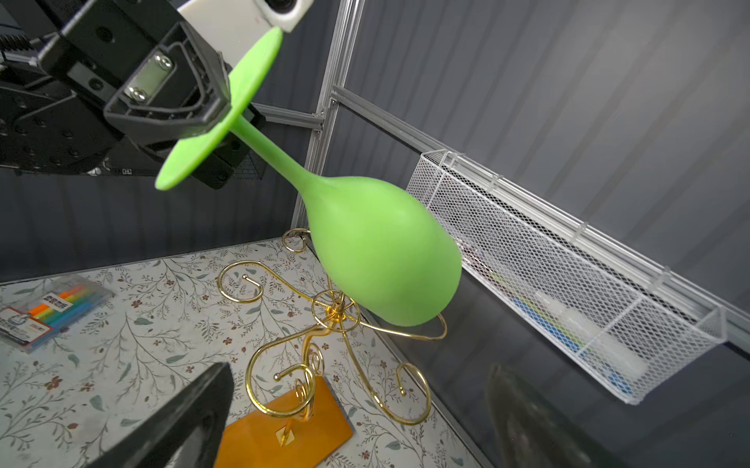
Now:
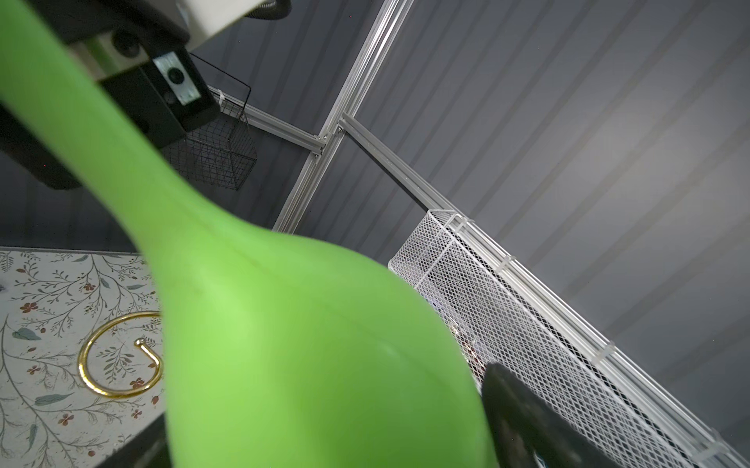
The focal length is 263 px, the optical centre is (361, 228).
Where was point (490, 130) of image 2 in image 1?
[465, 68]
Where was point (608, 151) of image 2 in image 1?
[566, 62]
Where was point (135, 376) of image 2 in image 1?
[225, 336]
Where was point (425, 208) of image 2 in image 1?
[420, 153]
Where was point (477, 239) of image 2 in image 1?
[468, 168]
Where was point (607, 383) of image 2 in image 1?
[583, 254]
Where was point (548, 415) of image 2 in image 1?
on the gripper
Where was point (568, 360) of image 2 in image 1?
[540, 239]
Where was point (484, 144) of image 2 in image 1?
[462, 83]
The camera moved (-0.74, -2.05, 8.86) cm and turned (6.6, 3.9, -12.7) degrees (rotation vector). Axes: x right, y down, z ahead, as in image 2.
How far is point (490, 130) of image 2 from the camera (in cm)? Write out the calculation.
Match in image 1: (465, 68)
Lens distortion: small, but non-square pixels can throw off triangulation
Estimated depth ≈ 45.5 cm
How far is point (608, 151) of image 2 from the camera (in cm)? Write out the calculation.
Match in image 1: (566, 62)
Lens distortion: small, but non-square pixels can throw off triangulation
Estimated depth ≈ 34.4 cm
